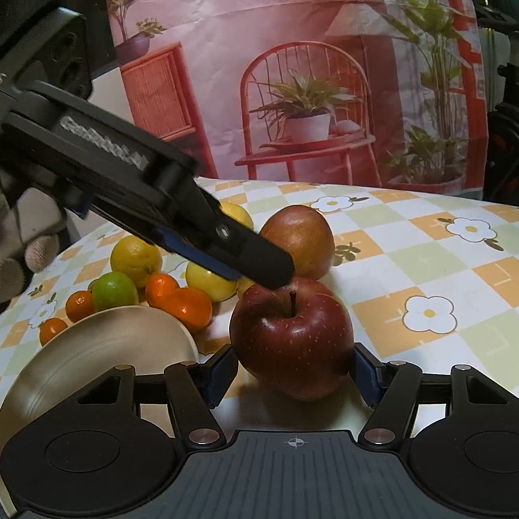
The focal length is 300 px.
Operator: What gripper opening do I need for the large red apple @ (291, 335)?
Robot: 56 mm.
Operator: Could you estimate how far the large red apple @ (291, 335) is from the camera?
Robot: 112 mm.
